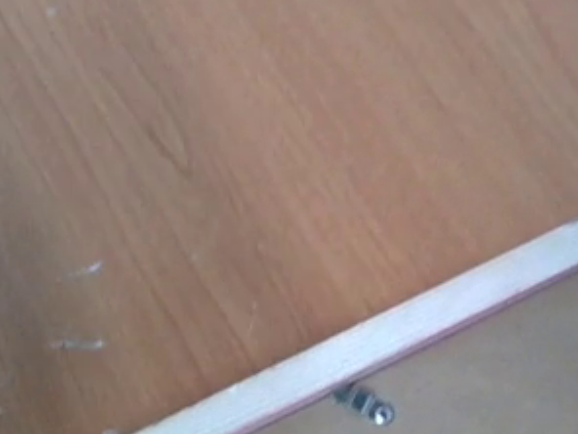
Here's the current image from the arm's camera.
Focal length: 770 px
dist pixel x=311, y=302 to pixel x=370, y=372? Give it in mm.
Around 37mm

Out of pixel x=370, y=372 and pixel x=405, y=30, which one is the farther away?
Pixel x=405, y=30

So how far away from us is pixel x=41, y=153 in this picture? Give it in mm.
Around 331mm

Find the depth of pixel x=541, y=98. Give it in mm.
Around 315mm

depth from camera for pixel x=43, y=92
Give it in mm.
Around 344mm

Range to pixel x=86, y=110? Give it in mm.
Around 337mm

What depth does the camera see pixel x=311, y=302 at? Give it in mm.
Around 290mm

Next, the distance between pixel x=41, y=153 and pixel x=86, y=110. Give it in mm.
Around 27mm

